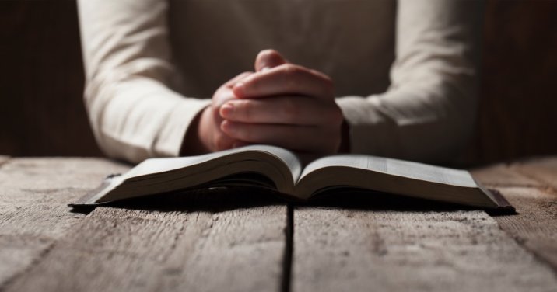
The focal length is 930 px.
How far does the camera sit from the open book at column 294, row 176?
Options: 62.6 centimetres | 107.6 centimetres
62.6 centimetres
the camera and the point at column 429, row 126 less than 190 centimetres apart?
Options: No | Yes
Yes
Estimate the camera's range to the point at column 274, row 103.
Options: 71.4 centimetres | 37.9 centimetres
71.4 centimetres
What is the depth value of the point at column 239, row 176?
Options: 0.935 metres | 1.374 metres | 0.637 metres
0.637 metres
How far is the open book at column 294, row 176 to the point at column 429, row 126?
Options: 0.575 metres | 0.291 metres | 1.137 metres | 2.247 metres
0.291 metres
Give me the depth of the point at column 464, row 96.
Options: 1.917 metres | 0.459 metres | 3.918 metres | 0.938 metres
0.938 metres
